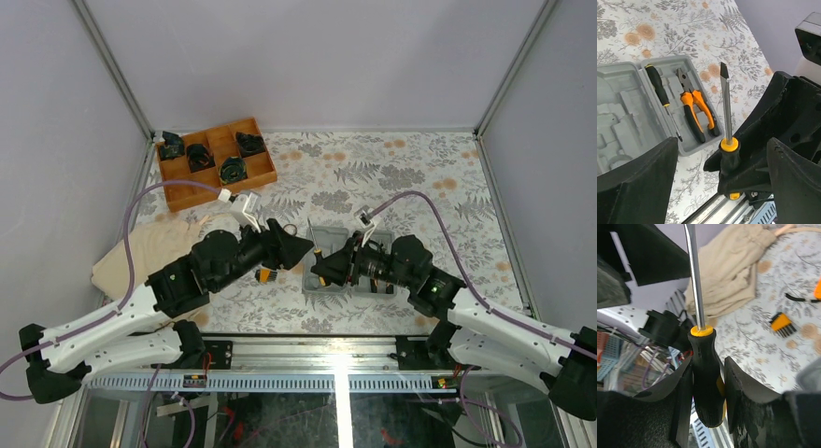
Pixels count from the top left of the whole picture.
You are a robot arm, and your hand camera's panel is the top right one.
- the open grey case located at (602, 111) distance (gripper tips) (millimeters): 284
